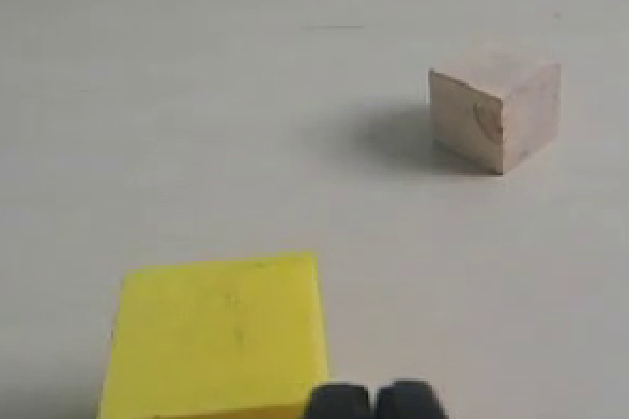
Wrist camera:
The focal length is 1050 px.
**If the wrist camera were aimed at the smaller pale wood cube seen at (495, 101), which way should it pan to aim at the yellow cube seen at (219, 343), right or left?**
left

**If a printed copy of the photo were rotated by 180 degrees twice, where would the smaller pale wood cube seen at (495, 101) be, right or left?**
right

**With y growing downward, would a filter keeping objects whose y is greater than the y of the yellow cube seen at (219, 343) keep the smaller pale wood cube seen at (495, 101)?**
no

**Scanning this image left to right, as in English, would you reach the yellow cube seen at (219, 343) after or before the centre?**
before

